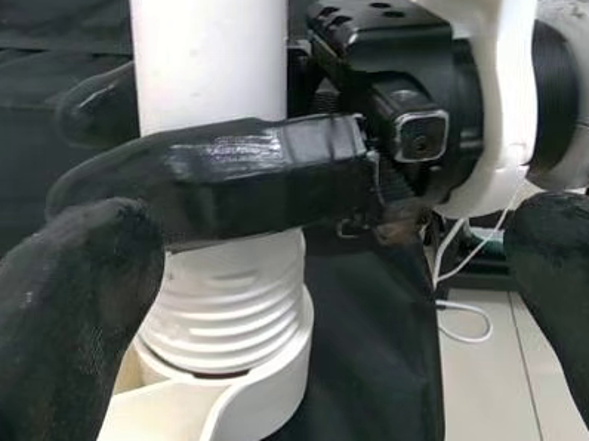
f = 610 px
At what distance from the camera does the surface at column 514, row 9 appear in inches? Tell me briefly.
5.6 in.
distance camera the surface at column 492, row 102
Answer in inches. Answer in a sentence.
I'd estimate 6.0 in.
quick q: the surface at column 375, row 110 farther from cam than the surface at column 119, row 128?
No
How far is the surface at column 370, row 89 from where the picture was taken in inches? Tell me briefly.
5.8 in, roughly.
